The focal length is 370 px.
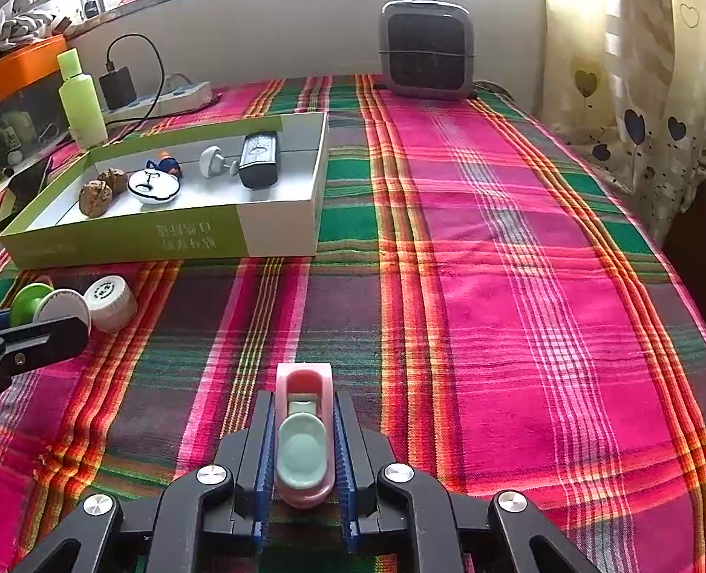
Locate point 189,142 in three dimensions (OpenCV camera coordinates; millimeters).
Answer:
(-141, -132, 292)

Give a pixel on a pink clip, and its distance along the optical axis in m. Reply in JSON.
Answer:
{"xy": [303, 436], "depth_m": 0.100}

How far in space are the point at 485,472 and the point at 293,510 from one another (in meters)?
0.069

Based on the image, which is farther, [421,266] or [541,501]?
[421,266]

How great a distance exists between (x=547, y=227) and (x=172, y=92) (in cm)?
54.8

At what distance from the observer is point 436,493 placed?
2.79 inches

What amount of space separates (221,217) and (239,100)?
380 mm

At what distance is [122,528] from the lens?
0.174ft

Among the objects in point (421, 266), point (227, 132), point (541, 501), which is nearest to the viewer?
point (541, 501)

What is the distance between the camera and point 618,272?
191 millimetres

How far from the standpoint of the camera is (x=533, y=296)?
0.178 m

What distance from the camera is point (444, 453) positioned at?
0.123 metres

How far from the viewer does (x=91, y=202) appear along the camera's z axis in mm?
237

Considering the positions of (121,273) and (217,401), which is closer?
(217,401)

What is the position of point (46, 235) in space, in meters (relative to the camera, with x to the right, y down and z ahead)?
(-0.201, -0.038, 0.184)

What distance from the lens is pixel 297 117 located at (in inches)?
11.09

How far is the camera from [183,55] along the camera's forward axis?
1.844ft

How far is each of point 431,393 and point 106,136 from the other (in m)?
0.526
